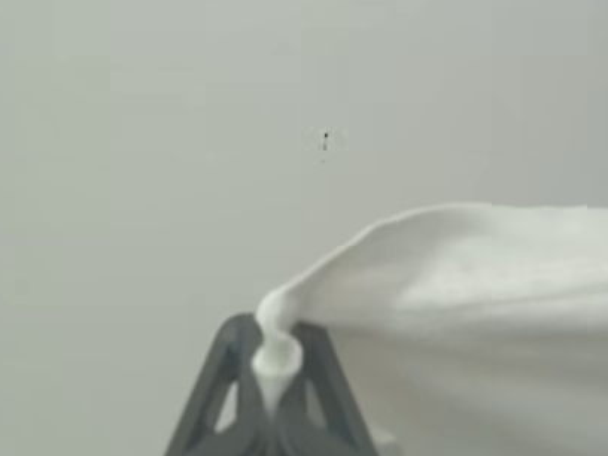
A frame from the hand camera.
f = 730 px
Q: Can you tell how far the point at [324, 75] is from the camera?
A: Its depth is about 65.4 centimeters.
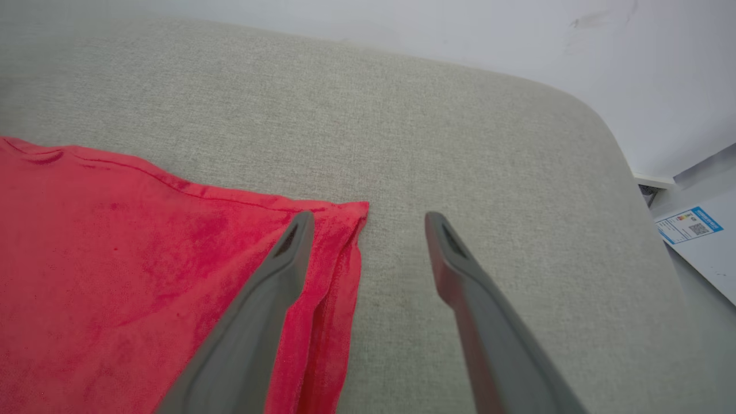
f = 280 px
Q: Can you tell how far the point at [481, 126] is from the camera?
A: Its depth is about 25.9 centimeters.
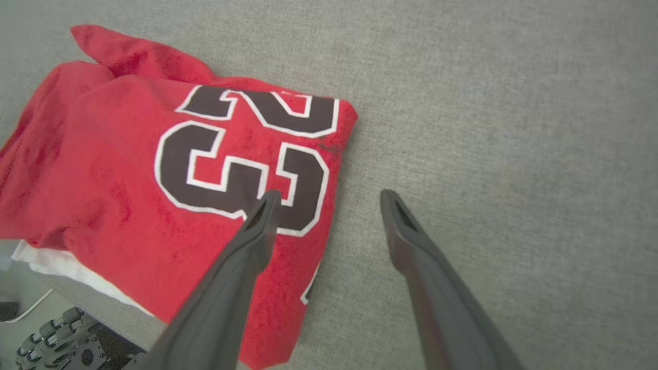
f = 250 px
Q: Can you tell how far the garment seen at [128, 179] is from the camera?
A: Its depth is about 13.6 centimeters.
